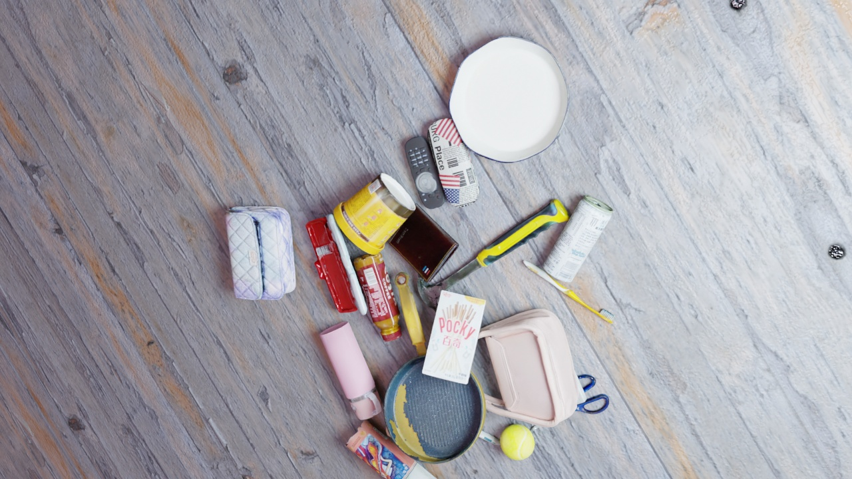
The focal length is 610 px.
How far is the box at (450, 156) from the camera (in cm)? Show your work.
Opposite edges: (441, 119), (464, 205)
Physical size parallel to the image plane ≈ 16.2 cm
Apparent size = √((464 - 441)² + (205 - 119)²) = 89 px
Distance from the camera = focal length · physical size / apparent size = 610 · 16.2 / 89 = 111.0 cm
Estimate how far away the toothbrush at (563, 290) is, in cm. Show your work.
Opposite edges: (523, 262), (613, 320)
Physical size parallel to the image plane ≈ 19.2 cm
Apparent size = √((613 - 523)² + (320 - 262)²) = 107 px
Distance from the camera = focal length · physical size / apparent size = 610 · 19.2 / 107 = 109.5 cm
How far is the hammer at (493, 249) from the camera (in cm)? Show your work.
Opposite edges: (422, 298), (563, 203)
Physical size parallel to the image plane ≈ 31.2 cm
Apparent size = √((563 - 422)² + (298 - 203)²) = 170 px
Distance from the camera = focal length · physical size / apparent size = 610 · 31.2 / 170 = 112.0 cm
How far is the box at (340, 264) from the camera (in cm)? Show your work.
Opposite edges: (318, 218), (350, 312)
Physical size parallel to the image plane ≈ 19.5 cm
Apparent size = √((350 - 318)² + (312 - 218)²) = 99 px
Distance from the camera = focal length · physical size / apparent size = 610 · 19.5 / 99 = 120.2 cm
